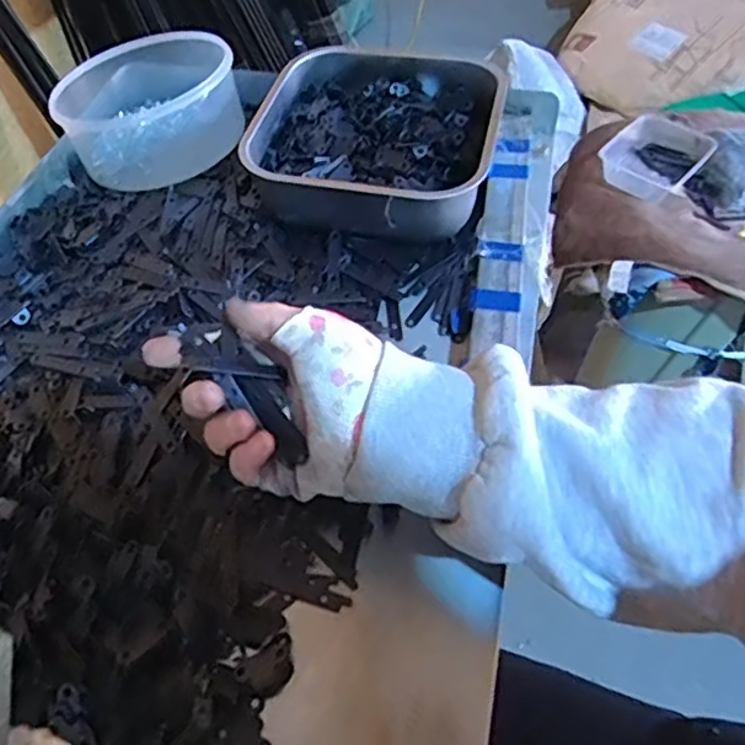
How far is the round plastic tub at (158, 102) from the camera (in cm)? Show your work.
Endpoints: (48, 108), (243, 108)
Real span ≈ 16.4 cm
Span in pixels = 243 - 48 = 195 px
Focal length ≈ 720 px
Depth = focal length * real span / span in pixels = 720 * 16.4 / 195 = 60.6 cm
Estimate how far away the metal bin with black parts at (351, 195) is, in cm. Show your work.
Endpoints: (239, 145), (495, 145)
Real span ≈ 19.7 cm
Span in pixels = 495 - 239 = 256 px
Depth = focal length * real span / span in pixels = 720 * 19.7 / 256 = 55.4 cm
